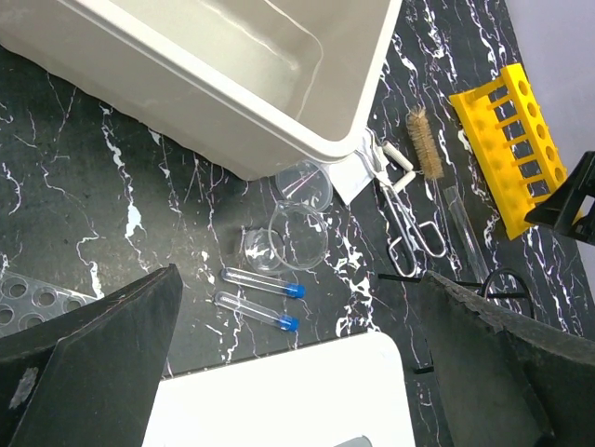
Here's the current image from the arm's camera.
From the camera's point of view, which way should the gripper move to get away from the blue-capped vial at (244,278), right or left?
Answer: right
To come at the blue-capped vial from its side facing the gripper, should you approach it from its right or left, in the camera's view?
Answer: right
